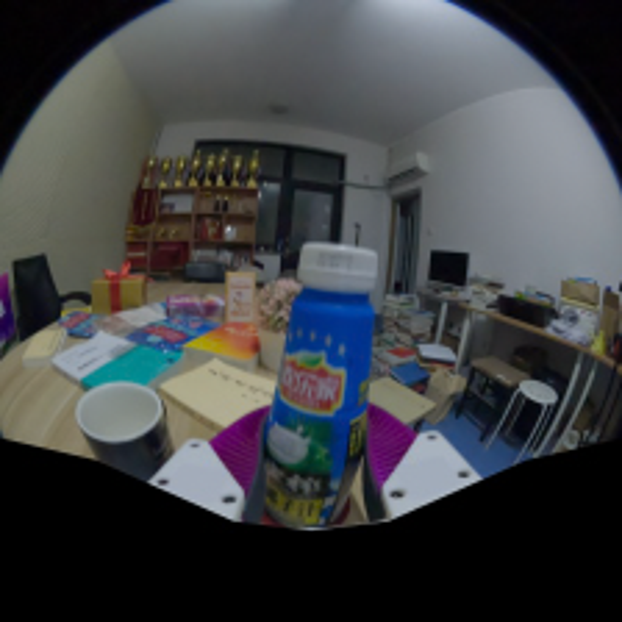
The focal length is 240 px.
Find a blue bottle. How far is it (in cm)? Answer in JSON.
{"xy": [315, 426], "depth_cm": 9.7}
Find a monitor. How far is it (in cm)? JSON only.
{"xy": [445, 267], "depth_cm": 241.2}
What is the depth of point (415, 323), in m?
2.036
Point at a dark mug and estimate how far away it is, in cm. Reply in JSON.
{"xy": [123, 423], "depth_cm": 14.4}
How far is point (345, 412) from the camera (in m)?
0.097
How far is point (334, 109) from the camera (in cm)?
247.1
